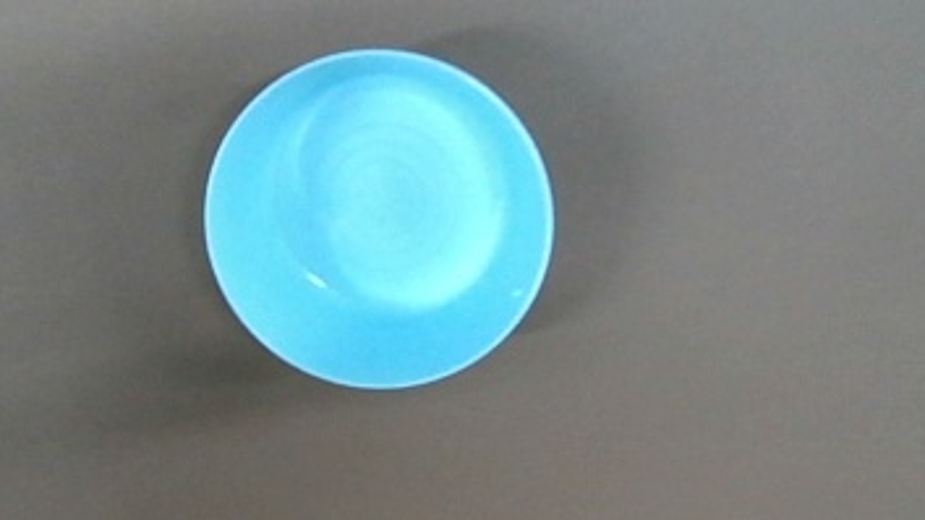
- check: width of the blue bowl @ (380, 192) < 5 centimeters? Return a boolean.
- False
